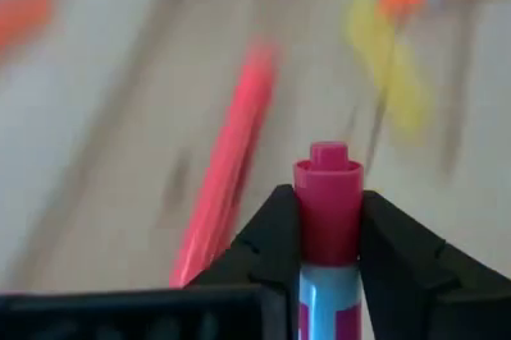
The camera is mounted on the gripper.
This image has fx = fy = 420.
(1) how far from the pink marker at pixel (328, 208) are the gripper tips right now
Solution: Close to 0.018 meters.
